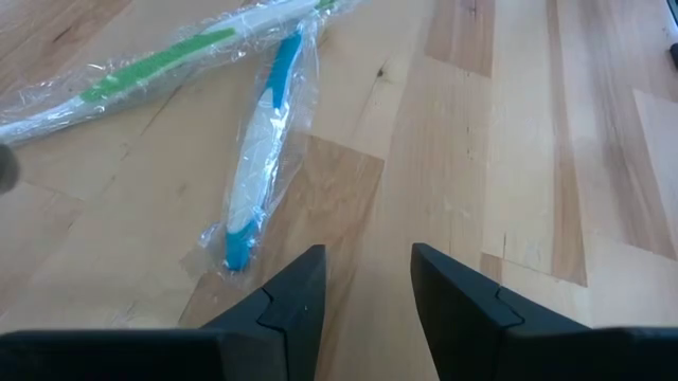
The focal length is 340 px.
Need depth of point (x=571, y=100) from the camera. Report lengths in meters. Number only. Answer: 0.184
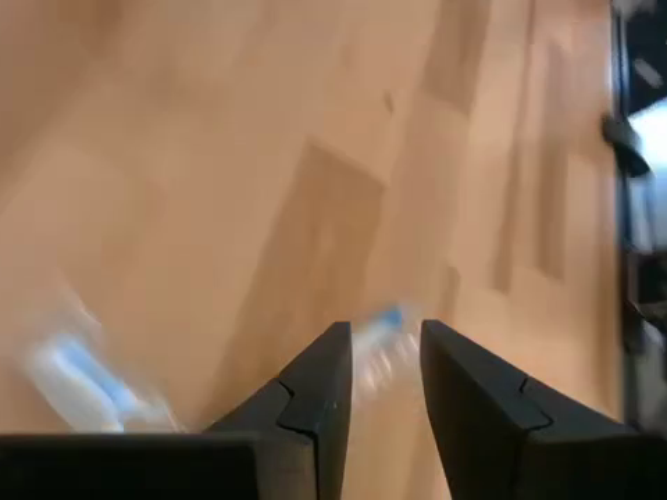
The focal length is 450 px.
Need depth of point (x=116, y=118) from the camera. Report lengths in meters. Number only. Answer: 0.176
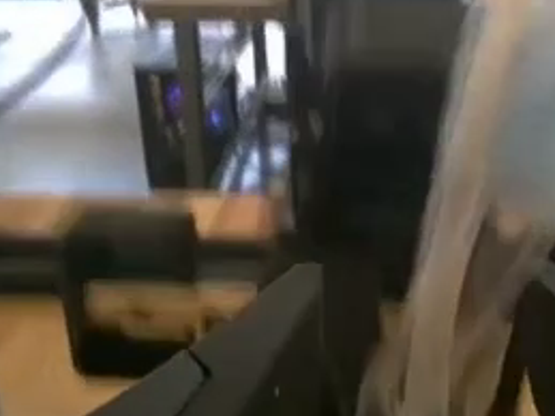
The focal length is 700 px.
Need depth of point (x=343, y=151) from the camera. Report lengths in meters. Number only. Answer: 0.190
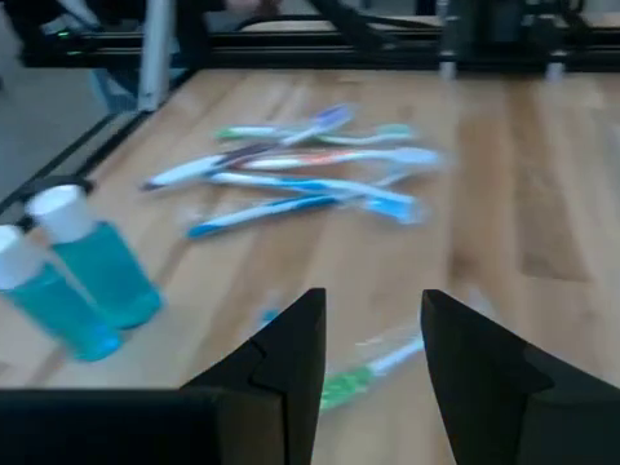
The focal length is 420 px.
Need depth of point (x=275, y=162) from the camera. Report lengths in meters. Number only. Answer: 0.349
